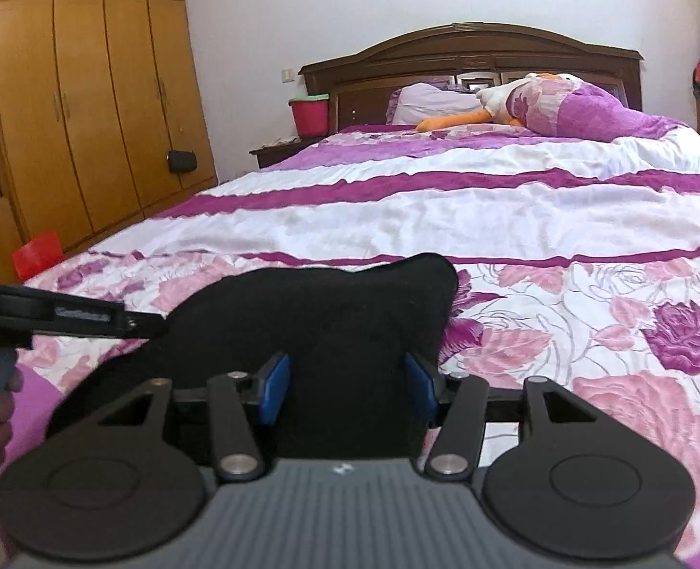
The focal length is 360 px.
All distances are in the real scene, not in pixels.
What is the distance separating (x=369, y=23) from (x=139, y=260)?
206.2cm

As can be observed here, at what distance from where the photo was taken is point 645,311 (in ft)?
0.679

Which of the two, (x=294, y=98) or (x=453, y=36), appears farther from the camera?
(x=294, y=98)

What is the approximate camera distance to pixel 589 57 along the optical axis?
1.398 metres

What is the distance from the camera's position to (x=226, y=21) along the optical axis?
2.001 metres

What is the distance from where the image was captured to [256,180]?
3.401ft

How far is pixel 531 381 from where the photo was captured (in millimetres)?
86

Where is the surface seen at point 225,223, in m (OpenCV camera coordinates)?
(-0.207, -0.101, 0.571)

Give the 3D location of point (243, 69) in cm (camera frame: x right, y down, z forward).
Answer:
(-76.3, -153.7, 216.8)

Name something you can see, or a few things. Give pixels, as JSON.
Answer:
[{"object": "black garment", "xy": [330, 314]}]

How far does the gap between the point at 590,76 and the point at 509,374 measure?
85.92 inches

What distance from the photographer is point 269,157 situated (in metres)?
2.029

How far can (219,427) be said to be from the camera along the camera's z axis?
0.068m

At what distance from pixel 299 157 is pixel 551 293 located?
4.139 ft

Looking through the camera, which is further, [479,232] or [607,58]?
[607,58]

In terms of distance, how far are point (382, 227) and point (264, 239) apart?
15.3 centimetres

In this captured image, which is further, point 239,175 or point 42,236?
point 239,175

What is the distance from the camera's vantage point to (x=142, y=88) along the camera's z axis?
1826 millimetres
